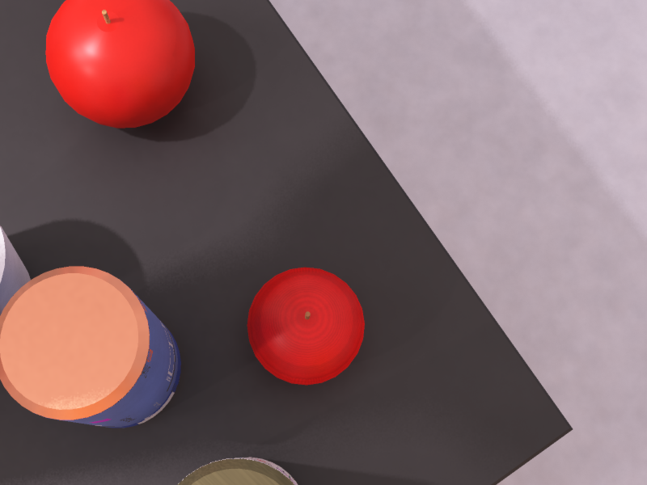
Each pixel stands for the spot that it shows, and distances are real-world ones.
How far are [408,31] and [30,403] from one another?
3.469 feet

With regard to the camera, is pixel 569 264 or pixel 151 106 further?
pixel 569 264

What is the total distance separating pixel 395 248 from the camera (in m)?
0.500

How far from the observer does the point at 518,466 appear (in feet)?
1.552

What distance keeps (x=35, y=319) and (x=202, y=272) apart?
0.143m

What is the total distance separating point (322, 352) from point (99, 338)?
0.119 meters

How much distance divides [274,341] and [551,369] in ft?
2.749

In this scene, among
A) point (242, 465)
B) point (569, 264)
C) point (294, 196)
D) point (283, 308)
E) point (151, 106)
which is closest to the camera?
point (242, 465)

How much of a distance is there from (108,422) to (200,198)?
152mm

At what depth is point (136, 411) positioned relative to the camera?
410mm

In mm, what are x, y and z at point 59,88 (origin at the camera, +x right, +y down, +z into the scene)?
(-145, -85, 464)

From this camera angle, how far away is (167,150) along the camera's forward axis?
0.508 metres

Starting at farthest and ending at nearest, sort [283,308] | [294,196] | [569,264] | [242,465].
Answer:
1. [569,264]
2. [294,196]
3. [283,308]
4. [242,465]

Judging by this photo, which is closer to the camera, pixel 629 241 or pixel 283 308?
pixel 283 308

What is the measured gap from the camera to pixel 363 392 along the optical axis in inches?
18.84

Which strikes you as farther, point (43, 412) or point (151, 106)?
point (151, 106)

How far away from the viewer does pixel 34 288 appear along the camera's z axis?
0.362 metres

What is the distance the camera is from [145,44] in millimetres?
447

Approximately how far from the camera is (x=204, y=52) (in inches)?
20.67

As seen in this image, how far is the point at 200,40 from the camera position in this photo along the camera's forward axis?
20.74 inches

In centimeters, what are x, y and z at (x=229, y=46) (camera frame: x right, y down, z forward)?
(-5.9, -12.2, 52.7)

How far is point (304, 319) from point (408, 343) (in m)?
0.084

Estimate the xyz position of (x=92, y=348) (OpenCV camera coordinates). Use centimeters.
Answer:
(-9.8, 4.5, 35.7)
